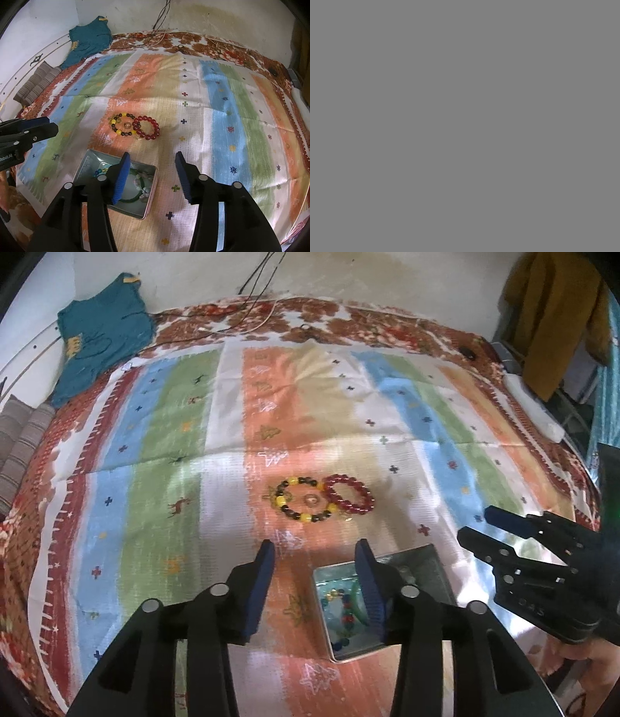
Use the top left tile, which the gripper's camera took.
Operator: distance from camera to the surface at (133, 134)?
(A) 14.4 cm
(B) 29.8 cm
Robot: (B) 29.8 cm
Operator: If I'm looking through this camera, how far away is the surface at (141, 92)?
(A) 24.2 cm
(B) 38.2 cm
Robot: (B) 38.2 cm
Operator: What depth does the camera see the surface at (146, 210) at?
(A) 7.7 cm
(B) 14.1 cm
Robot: (B) 14.1 cm
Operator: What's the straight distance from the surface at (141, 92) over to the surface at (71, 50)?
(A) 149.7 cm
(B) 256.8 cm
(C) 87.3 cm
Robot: (C) 87.3 cm
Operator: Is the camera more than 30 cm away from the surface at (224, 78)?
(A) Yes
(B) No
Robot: (A) Yes
